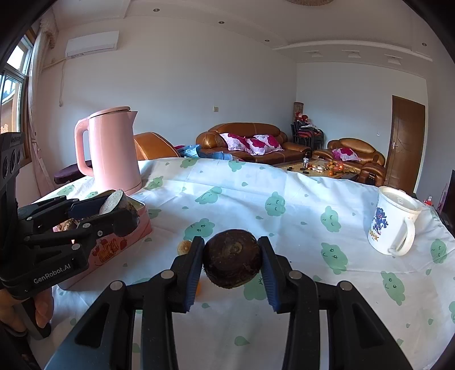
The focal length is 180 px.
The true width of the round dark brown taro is 0.038 m.
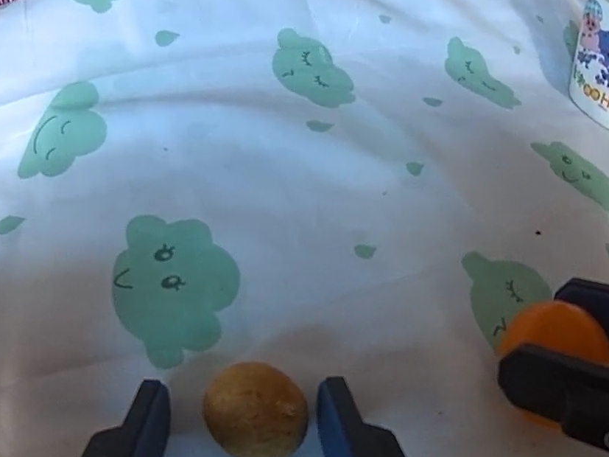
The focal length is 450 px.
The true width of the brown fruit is 0.028 m.
